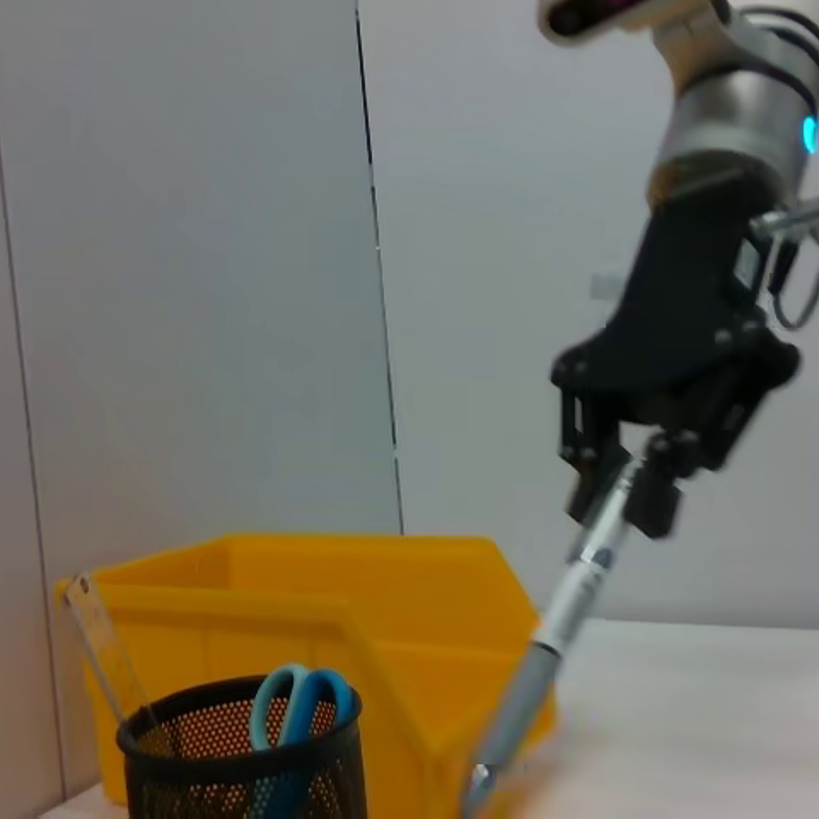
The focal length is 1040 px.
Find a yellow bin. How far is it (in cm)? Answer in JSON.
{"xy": [424, 621], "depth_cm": 57.9}
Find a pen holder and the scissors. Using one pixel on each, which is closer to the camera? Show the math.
Pen holder: pixel (214, 777), depth ≈ 32.8 cm
Scissors: pixel (316, 686), depth ≈ 37.2 cm
Depths: 32.8 < 37.2
Closer: pen holder
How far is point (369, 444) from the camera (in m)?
0.891
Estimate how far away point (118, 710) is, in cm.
35.7
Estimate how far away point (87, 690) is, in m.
0.590
